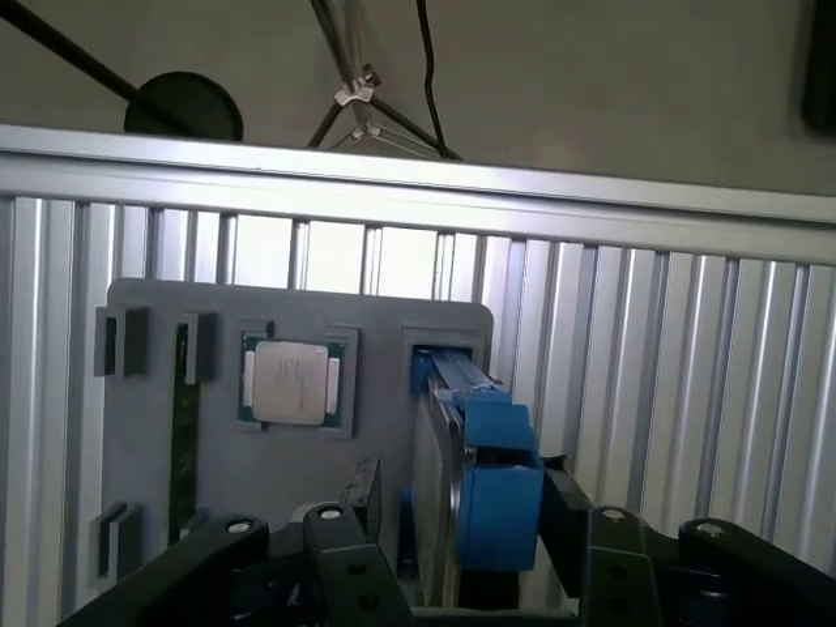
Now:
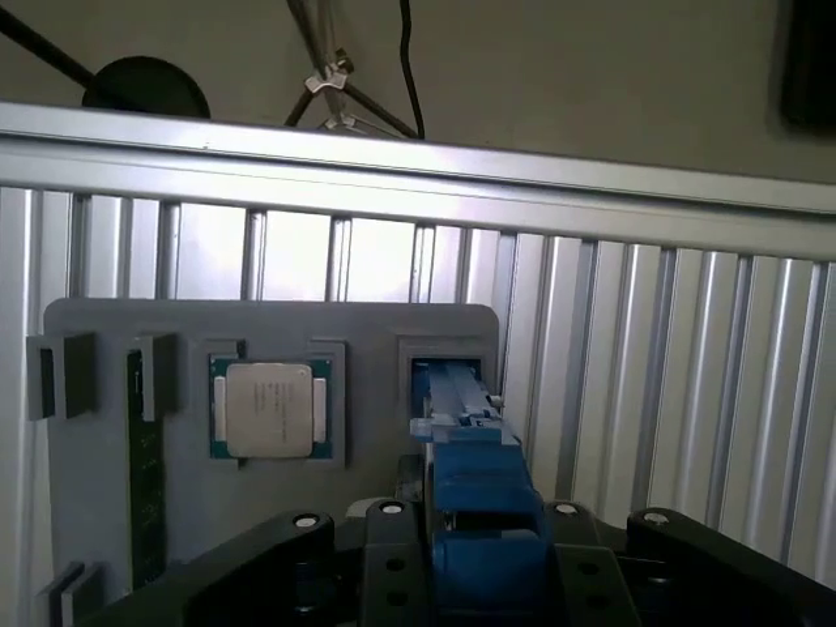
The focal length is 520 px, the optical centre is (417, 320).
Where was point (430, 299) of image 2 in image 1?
[450, 296]
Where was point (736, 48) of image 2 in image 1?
[756, 54]
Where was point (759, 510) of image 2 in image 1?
[747, 488]
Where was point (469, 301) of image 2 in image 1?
[484, 297]
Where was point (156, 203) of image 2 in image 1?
[216, 215]
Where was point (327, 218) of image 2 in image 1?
[361, 227]
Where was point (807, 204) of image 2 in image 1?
[791, 213]
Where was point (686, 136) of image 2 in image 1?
[706, 142]
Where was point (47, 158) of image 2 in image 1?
[127, 177]
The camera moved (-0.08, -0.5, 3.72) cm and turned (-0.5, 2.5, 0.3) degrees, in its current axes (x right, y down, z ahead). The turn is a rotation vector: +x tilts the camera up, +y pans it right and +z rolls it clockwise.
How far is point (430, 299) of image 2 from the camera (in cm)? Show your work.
Match in image 1: (450, 296)
Lens distortion: small
Without the rotation = (450, 296) rotated by (0.5, -2.5, -0.3) degrees = (427, 291)
Parallax in y = 291 - 299 = -8 px, too small to triangulate
Depth by eye ≈ 24.8 cm
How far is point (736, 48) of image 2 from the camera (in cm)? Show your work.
Match in image 1: (756, 54)
Lens distortion: small
Without the rotation = (756, 54) rotated by (0.5, -2.5, -0.3) degrees = (725, 54)
Parallax in x = 725 - 736 = -11 px
Pixels from centre = 725 - 417 = 308 px
Depth = (focal length × move right - pixels from centre × move ahead) / parallax = (520 × (-0.08) - 308 × 3.72) / (-11) = (-41.6 - 1145.76) / (-11) = -1187.36 / (-11) = 107.9 cm
